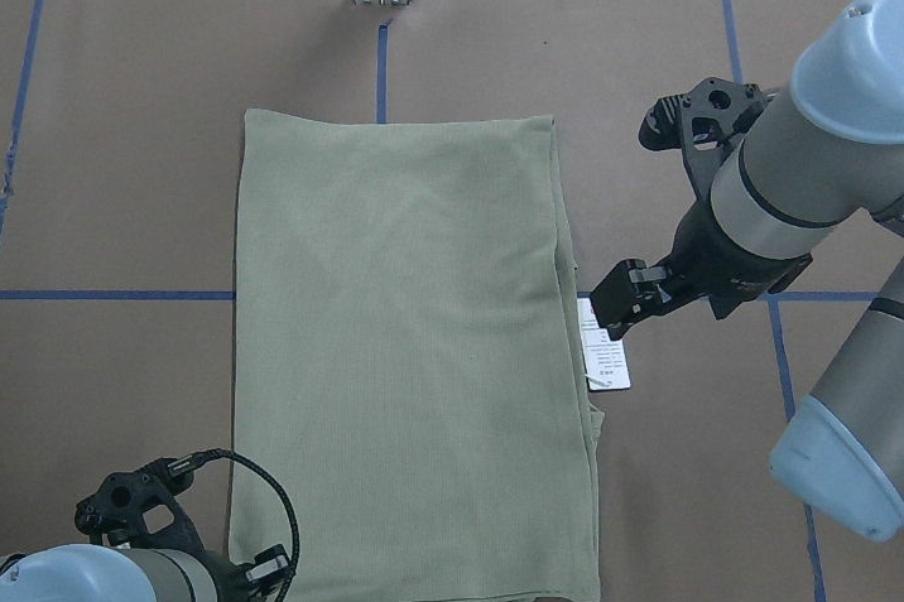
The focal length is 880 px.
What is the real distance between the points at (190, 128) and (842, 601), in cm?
81.5
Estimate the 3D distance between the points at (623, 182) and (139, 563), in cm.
67.9
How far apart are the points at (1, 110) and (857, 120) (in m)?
0.885
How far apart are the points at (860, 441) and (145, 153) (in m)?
0.784
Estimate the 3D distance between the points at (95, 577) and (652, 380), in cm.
58.9
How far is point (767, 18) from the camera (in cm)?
103.3
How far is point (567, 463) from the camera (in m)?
0.830
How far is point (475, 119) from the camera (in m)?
0.980
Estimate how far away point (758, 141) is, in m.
0.484
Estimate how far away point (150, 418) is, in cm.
85.4
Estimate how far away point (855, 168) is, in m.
0.438
